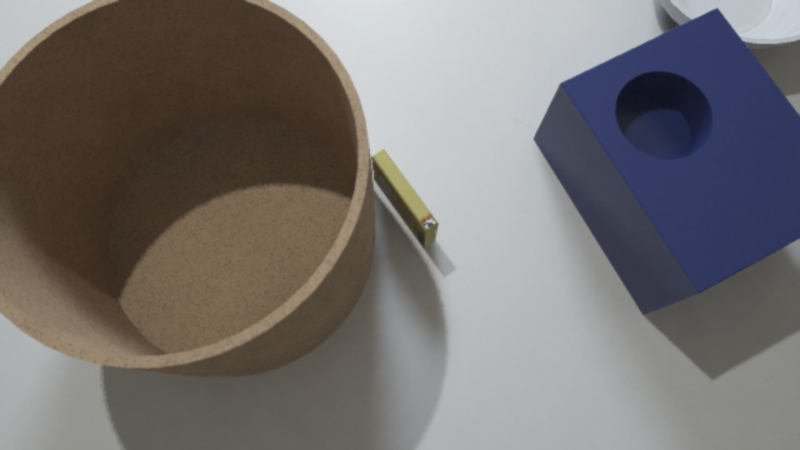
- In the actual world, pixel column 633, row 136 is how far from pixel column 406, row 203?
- 127 mm
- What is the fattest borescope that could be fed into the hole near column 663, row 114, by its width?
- 49 mm
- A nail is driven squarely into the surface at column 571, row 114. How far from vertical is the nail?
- 89 deg
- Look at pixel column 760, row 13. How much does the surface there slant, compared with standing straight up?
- 86 deg
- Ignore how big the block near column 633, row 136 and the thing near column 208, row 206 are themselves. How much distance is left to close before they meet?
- 105 mm
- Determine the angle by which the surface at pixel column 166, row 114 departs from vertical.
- 2 deg
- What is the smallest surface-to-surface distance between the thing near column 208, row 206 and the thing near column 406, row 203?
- 5 mm
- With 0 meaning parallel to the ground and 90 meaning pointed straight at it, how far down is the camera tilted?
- 74 deg
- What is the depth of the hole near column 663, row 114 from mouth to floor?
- 25 mm
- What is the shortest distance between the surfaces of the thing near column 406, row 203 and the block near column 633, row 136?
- 84 mm
